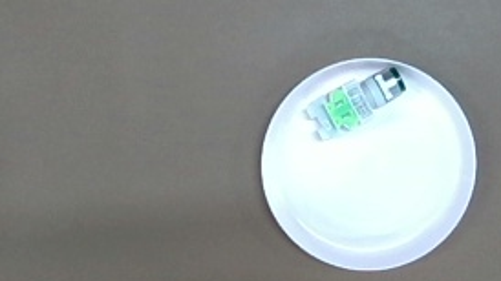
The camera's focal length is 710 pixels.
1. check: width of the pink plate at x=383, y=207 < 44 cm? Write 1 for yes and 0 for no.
1
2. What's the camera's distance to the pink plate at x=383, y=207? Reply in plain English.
Relative to the camera, the pink plate at x=383, y=207 sits at a depth of 0.630 m.
